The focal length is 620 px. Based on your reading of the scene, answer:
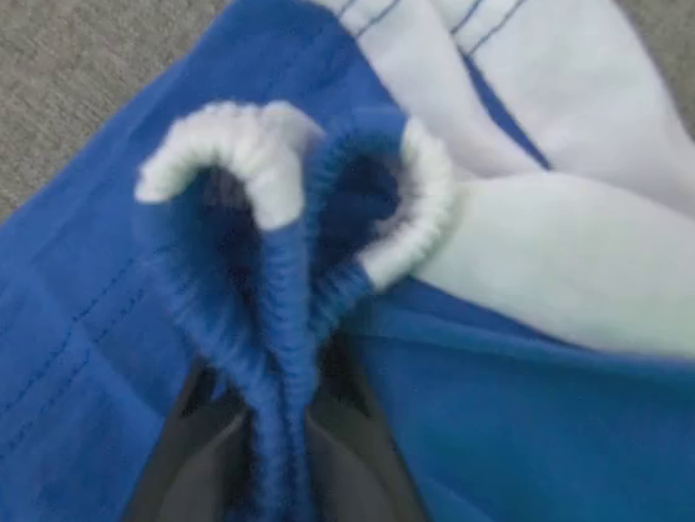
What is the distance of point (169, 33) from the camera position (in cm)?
10.5

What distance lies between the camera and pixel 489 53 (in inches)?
4.13

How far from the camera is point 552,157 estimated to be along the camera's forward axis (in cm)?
10.8

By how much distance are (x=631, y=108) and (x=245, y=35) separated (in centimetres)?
6.5

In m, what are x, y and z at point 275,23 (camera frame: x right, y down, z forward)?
(-0.012, -0.040, 0.101)

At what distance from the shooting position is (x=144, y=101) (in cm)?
10.2

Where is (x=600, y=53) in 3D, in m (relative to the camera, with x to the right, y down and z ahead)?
(0.041, -0.034, 0.105)

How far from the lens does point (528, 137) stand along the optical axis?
10.7 cm

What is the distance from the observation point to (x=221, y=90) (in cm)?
10.1

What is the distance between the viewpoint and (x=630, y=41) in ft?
0.34

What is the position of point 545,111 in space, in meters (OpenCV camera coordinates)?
(0.033, -0.025, 0.107)

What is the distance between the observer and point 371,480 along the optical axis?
2.72 inches

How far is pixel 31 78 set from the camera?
104 mm
